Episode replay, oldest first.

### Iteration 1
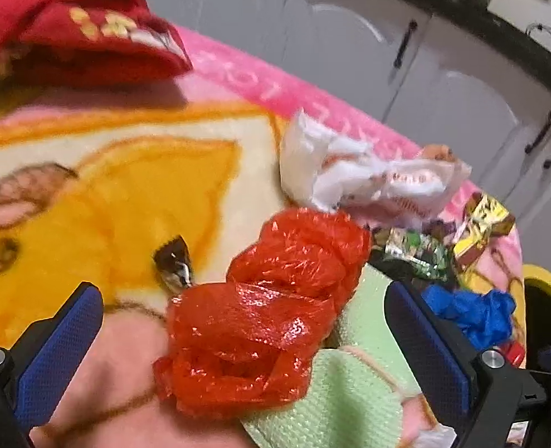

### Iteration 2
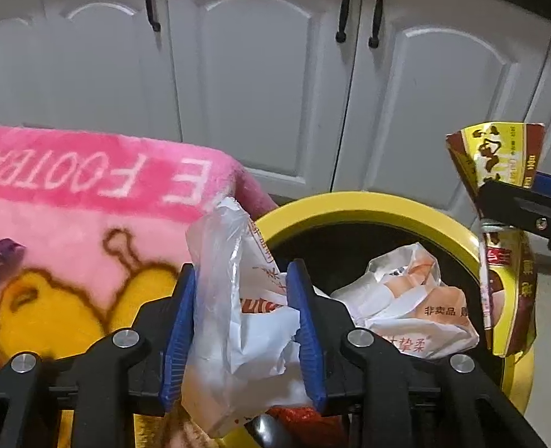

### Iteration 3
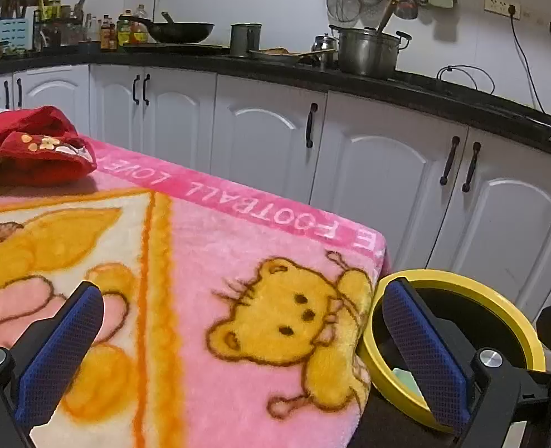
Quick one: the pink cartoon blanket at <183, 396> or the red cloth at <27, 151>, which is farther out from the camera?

The red cloth

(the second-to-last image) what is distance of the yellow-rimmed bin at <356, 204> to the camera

About 30.9 centimetres

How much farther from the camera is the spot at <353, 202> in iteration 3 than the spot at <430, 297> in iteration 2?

80.1 centimetres

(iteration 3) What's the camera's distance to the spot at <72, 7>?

About 151.0 centimetres

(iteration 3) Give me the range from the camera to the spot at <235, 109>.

About 104.5 centimetres

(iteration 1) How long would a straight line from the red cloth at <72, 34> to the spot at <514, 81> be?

About 82.0 centimetres

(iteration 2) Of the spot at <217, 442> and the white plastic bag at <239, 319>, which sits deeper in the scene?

The spot at <217, 442>

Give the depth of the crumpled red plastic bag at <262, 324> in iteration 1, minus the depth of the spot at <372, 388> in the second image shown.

5.4 centimetres

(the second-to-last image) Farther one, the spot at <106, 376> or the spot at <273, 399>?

The spot at <273, 399>

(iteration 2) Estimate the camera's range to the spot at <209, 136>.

About 81.0 centimetres

